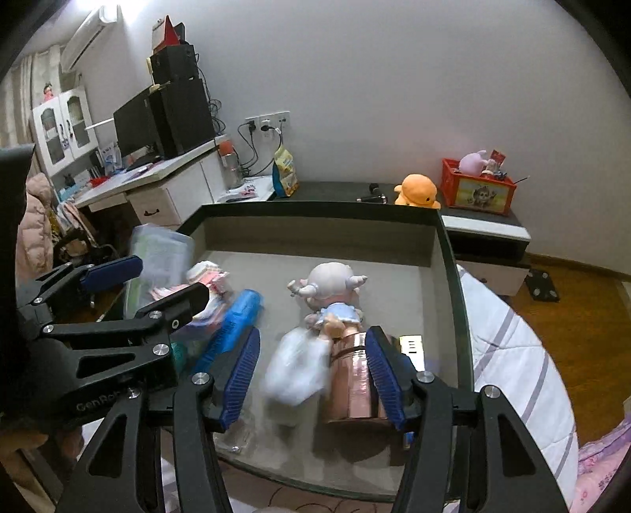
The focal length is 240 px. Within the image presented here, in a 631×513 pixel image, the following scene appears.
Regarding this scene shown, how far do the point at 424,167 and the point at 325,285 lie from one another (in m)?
1.116

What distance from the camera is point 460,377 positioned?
0.105m

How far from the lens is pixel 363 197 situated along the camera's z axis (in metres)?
0.969

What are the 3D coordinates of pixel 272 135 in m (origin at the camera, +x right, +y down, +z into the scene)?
(-0.190, -0.679, 1.081)

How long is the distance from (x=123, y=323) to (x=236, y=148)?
4.340ft

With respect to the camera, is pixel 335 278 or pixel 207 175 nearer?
pixel 335 278

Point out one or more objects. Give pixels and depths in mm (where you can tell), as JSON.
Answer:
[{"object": "bed", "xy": [513, 367]}, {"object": "copper-coloured tin", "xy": [355, 387], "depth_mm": 115}, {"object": "blurred white bag", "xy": [296, 371], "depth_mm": 132}]

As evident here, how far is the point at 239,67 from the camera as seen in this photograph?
85.6 centimetres

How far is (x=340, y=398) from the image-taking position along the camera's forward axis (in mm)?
114

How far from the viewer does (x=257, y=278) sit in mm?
250

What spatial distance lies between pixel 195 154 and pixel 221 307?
3.412 feet

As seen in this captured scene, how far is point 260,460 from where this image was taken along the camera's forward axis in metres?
0.120

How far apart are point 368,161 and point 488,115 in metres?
0.669

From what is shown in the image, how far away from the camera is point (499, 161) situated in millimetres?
799

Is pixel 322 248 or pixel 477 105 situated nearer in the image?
pixel 322 248

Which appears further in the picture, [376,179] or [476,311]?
[376,179]

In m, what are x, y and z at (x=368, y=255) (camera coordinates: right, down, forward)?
(0.061, -0.016, 0.250)

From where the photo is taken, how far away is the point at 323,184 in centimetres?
118.1
